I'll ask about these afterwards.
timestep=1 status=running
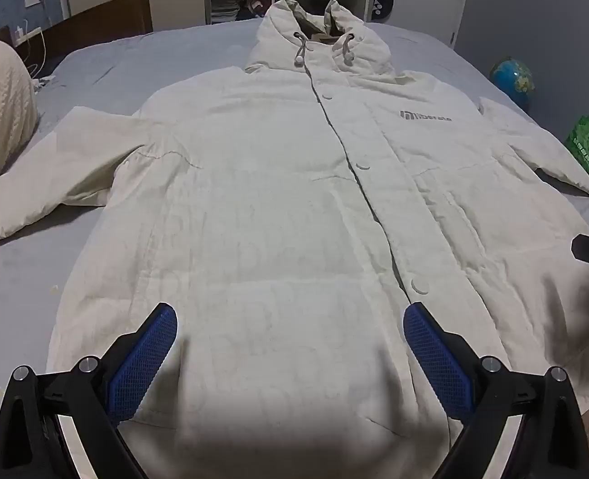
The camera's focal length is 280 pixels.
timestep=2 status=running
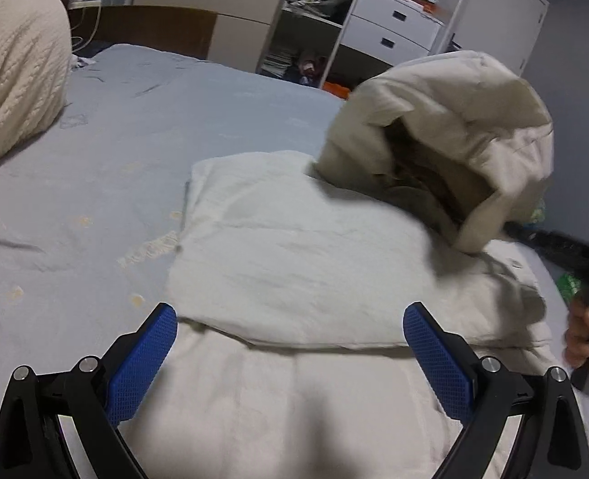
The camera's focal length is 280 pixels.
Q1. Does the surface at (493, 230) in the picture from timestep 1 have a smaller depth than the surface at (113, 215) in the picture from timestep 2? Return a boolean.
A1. True

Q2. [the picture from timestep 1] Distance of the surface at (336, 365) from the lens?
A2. Around 13.3 centimeters.

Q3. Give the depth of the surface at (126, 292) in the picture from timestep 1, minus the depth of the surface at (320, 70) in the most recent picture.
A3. -134.1 centimeters.

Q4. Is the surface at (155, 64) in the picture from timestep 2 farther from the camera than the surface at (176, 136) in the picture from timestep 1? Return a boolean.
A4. True

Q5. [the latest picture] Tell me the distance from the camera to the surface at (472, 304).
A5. Around 24.7 centimeters.

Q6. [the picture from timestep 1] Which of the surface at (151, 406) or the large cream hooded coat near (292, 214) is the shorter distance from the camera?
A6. The surface at (151, 406).

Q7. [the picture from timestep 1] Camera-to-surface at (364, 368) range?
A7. Around 13.3 centimeters.

